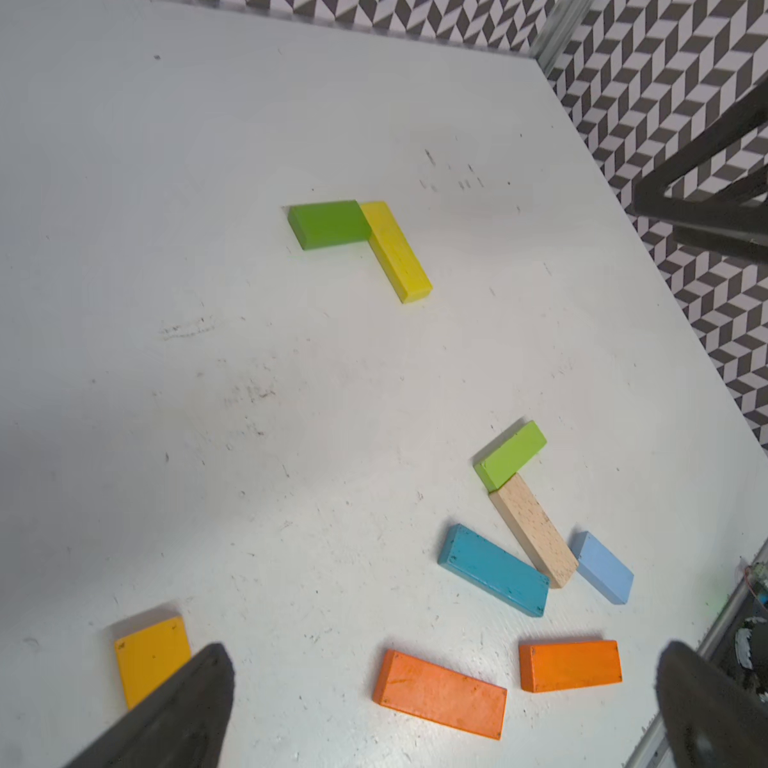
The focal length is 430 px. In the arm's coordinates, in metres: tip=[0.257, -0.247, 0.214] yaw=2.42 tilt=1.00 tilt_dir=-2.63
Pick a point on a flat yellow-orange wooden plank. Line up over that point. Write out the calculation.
Flat yellow-orange wooden plank: at (148, 655)
Going straight down, the gripper lands at: (271, 639)
Offset right in the picture ≈ -0.061 m
Offset up in the picture ≈ -0.005 m
Picture right, in the arm's axes = (cos(yaw), sin(yaw)) = (cos(2.42), sin(2.42)) = (-0.751, 0.661)
Picture up, in the arm's axes = (-sin(yaw), cos(yaw)) = (-0.661, -0.751)
Move = offset right * picture right + offset up * picture up = -0.061 * (-0.751, 0.661) + (-0.005) * (-0.661, -0.751) = (0.049, -0.037) m
Target = tip + move = (0.257, -0.247) + (0.049, -0.037) = (0.306, -0.284) m
Length of the move = sqrt(0.049^2 + (-0.037)^2) = 0.061 m
Lined up already (within 0.02 m)? 0.061 >= 0.02, so no
